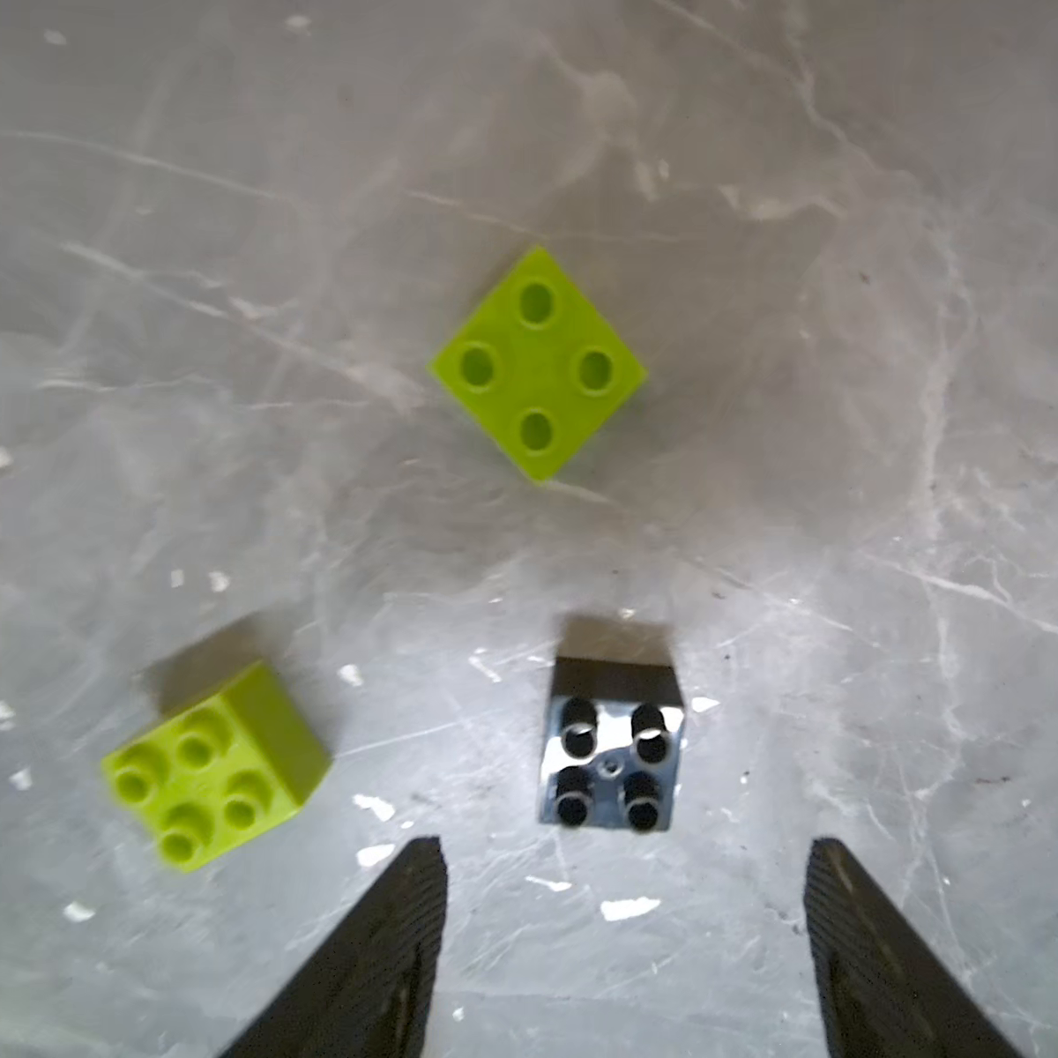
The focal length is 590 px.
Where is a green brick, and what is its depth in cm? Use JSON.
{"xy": [538, 365], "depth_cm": 12.1}
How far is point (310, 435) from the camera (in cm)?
13.9
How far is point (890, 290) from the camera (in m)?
0.139
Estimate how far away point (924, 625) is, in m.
0.156
